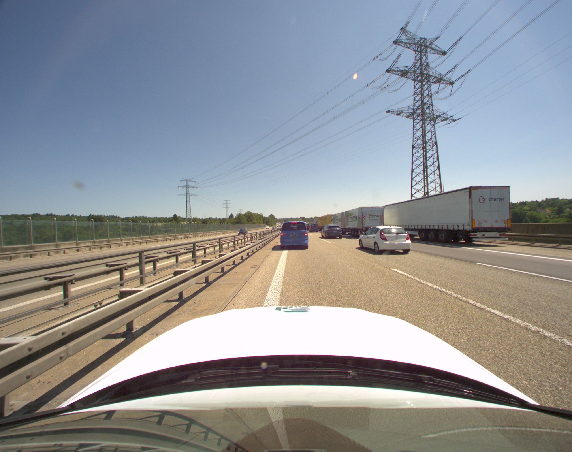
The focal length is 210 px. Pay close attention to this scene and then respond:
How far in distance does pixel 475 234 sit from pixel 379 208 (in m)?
11.2

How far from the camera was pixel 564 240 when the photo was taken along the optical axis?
1332cm

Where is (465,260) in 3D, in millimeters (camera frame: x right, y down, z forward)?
(7139, 1441, 8679)

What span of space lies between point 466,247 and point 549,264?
6.18 m

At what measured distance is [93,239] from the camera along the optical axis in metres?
25.6

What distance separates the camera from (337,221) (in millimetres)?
37821

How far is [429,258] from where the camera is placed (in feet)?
30.8

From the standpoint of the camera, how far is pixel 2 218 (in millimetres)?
17585

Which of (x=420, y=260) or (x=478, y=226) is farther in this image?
(x=478, y=226)

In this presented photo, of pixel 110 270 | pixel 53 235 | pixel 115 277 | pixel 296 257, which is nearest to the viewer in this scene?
pixel 110 270

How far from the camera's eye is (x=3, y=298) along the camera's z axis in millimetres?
3446

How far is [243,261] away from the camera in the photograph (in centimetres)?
910

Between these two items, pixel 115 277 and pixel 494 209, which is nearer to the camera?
pixel 115 277

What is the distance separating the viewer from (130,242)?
29570mm

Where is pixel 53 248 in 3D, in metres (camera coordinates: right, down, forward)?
(-23.33, 2.35, 21.14)

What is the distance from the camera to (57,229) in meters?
21.6

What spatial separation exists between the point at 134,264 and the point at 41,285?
2.18m

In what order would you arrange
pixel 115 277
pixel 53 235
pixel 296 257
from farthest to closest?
pixel 53 235
pixel 296 257
pixel 115 277

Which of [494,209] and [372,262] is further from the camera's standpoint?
[494,209]

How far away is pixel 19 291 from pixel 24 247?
2466 cm

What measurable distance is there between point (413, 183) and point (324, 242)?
60.3 m

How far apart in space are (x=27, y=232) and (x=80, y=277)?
24.5 m

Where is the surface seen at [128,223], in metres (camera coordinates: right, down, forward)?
(-23.55, -0.14, 31.29)
